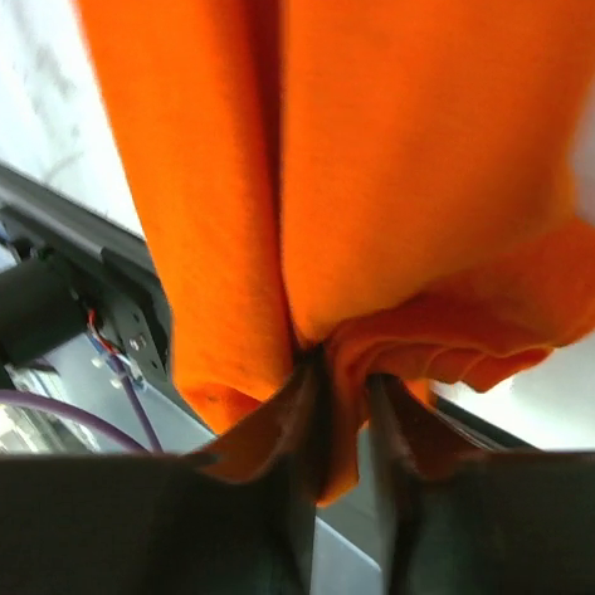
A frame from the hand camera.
What's the along-axis gap between the gripper tips and the orange cloth at (x=346, y=167)? I need it in mm.
7
Is the closest approach of the TCP's axis to the orange cloth at (x=346, y=167) within 30 millimeters? (Y/N)
N
